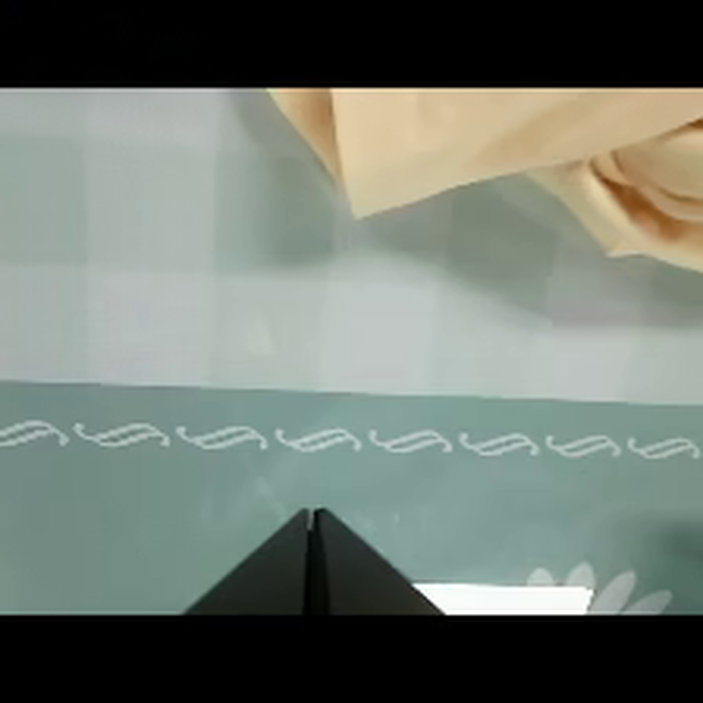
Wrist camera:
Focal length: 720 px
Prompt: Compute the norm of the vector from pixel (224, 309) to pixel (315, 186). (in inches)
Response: About 2.1 inches.

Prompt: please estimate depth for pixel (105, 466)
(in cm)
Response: Depth: 27.2 centimetres.

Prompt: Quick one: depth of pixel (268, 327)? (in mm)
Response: The camera is 262 millimetres from pixel (268, 327).

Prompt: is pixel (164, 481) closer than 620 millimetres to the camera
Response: Yes

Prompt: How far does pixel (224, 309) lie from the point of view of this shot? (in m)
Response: Estimated at 0.257 metres.

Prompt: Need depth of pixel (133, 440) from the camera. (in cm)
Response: About 27.1 centimetres from the camera.

